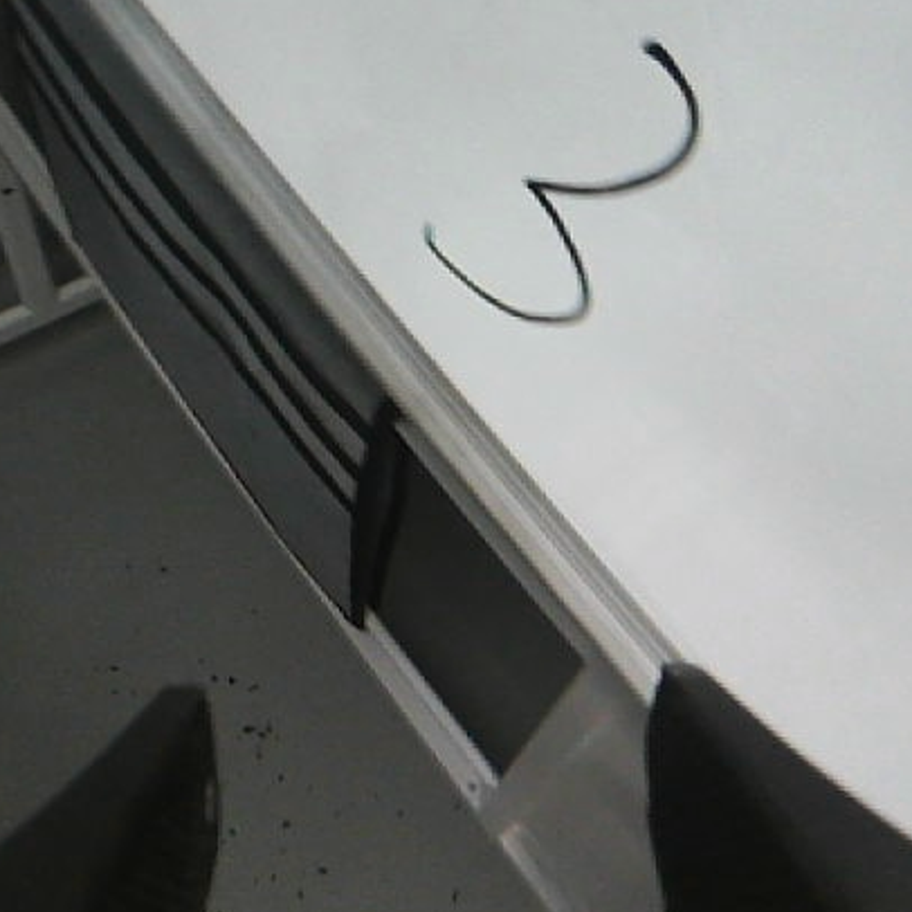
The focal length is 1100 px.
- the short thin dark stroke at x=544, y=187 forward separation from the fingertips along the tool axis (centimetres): 22.4
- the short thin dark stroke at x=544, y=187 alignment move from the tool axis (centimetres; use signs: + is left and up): -3.3, +3.2
